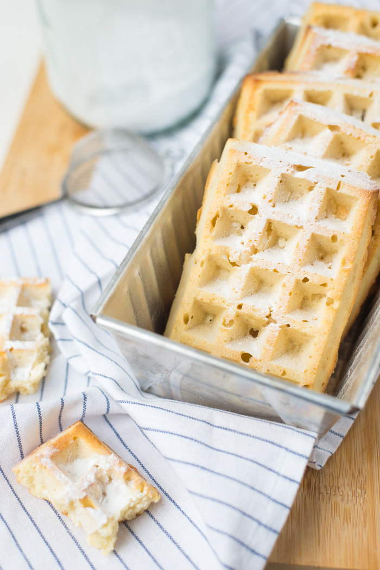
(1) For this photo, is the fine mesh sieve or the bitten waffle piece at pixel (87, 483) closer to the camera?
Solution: the bitten waffle piece
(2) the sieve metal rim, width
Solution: 2.9 in
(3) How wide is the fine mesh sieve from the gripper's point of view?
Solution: 2.9 in
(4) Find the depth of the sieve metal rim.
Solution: 19.7 in
